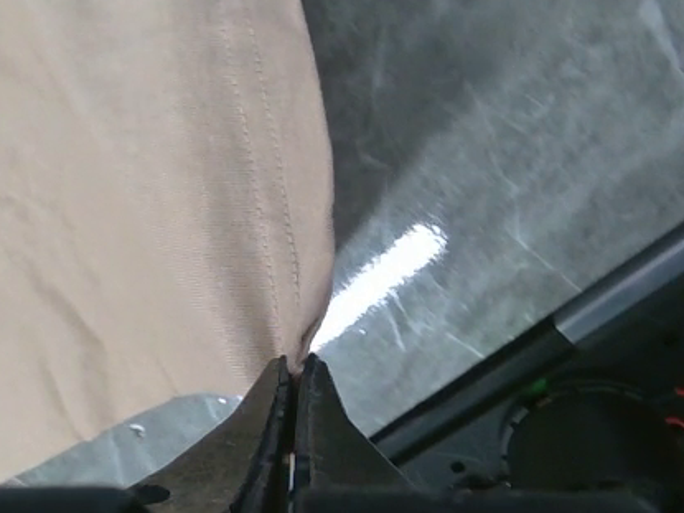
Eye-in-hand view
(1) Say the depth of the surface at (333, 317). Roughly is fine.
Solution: about 27 centimeters
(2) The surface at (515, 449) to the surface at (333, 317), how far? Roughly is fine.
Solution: about 9 centimeters
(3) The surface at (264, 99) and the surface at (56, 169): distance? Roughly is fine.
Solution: about 10 centimeters
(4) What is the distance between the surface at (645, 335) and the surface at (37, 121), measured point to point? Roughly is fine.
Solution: about 25 centimeters
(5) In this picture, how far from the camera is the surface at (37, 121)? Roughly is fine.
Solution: about 26 centimeters
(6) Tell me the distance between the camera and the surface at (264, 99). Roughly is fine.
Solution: about 24 centimeters
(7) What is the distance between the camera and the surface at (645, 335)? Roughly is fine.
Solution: about 24 centimeters
